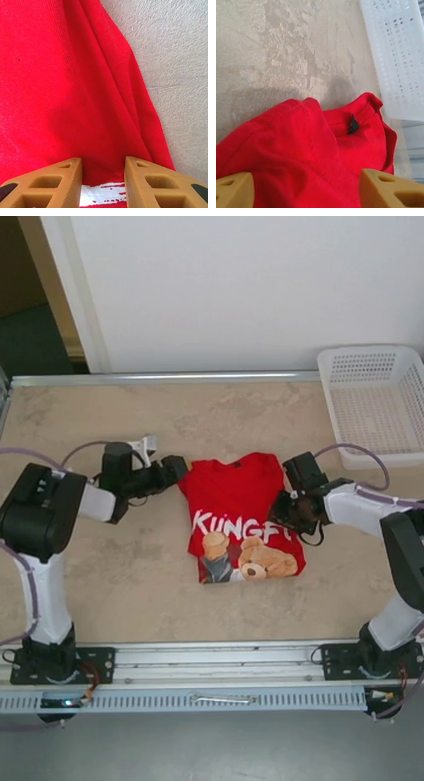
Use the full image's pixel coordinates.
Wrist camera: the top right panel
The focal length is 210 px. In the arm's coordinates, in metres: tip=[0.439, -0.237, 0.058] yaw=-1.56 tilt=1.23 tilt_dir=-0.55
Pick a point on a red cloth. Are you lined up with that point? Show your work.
Red cloth: at (309, 163)
Going straight down, the gripper lands at: (273, 181)
Gap right in the image ≈ 0.028 m
Gap up in the image ≈ 0.014 m
Image right, in the arm's axes = (cos(yaw), sin(yaw)) = (cos(-1.56), sin(-1.56)) = (0.011, -1.000)
Image up, in the arm's axes = (-sin(yaw), cos(yaw)) = (1.000, 0.011)
Move = gap right × image right + gap up × image up = 0.028 × (0.011, -1.000) + 0.014 × (1.000, 0.011) = (0.014, -0.028) m
New position = tip + move = (0.439, -0.237) + (0.014, -0.028) = (0.453, -0.265) m
Distance to move = √(0.014² + (-0.028)²) = 0.031 m
Lined up (within 0.02 m)? 0.031 ≥ 0.02, so no
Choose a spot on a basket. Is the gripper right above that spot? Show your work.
Basket: at (401, 45)
Going straight down, the gripper lands at: (273, 181)
Gap right in the image ≈ 0.273 m
Gap up in the image ≈ 0.266 m
Image right, in the arm's axes = (cos(yaw), sin(yaw)) = (cos(-1.56), sin(-1.56)) = (0.011, -1.000)
Image up, in the arm's axes = (-sin(yaw), cos(yaw)) = (1.000, 0.011)
Move = gap right × image right + gap up × image up = 0.273 × (0.011, -1.000) + 0.266 × (1.000, 0.011) = (0.269, -0.270) m
New position = tip + move = (0.439, -0.237) + (0.269, -0.270) = (0.708, -0.507) m
Distance to move = √(0.269² + (-0.270)²) = 0.381 m
Lined up (within 0.02 m)? 0.381 ≥ 0.02, so no
